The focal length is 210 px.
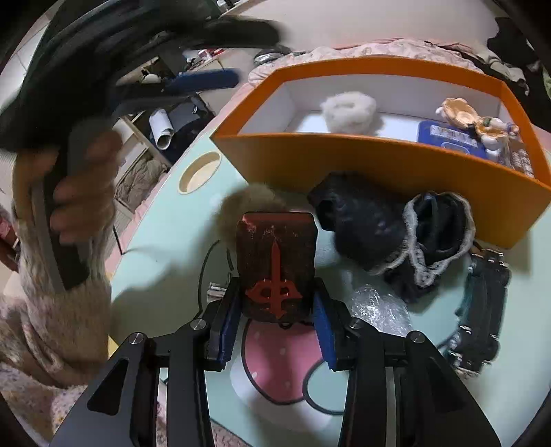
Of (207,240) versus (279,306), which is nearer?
(279,306)

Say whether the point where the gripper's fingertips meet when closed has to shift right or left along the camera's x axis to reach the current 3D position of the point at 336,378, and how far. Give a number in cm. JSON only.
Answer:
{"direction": "right", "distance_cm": 3.4}

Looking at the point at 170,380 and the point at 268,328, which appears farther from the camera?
the point at 268,328

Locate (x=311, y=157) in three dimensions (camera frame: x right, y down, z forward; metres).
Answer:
(0.025, -0.044, 0.127)

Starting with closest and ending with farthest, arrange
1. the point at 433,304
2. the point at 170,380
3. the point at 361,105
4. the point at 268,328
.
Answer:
the point at 170,380
the point at 433,304
the point at 268,328
the point at 361,105

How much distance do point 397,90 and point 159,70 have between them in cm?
203.4

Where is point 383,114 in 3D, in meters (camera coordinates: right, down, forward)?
(0.118, -0.118, 0.176)

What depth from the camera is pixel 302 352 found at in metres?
0.105

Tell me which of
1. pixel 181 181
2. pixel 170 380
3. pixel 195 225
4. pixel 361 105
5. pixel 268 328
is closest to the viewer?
pixel 170 380

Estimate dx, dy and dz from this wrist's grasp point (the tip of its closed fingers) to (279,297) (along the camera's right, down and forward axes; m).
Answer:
(0.003, 0.000, -0.026)

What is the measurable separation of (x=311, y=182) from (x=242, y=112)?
0.098 m

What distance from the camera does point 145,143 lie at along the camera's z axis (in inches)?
54.68

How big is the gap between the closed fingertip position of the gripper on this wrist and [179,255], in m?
0.118

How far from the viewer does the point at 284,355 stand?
108mm

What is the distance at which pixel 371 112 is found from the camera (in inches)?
6.33

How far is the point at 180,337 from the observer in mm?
65

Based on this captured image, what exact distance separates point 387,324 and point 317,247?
0.069m

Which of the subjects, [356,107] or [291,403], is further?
[356,107]

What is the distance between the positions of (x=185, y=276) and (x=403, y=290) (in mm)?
175

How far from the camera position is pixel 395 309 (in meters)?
0.093

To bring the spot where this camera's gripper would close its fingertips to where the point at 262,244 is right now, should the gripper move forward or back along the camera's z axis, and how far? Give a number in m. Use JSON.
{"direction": "back", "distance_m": 0.029}

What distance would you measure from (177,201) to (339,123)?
214 mm

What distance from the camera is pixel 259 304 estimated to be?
0.344 ft

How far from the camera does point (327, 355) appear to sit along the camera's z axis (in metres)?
0.070

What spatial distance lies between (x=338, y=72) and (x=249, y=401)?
28.4 centimetres

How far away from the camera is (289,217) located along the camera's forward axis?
0.101 metres

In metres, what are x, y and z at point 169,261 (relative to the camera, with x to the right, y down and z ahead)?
(-0.107, 0.037, 0.202)
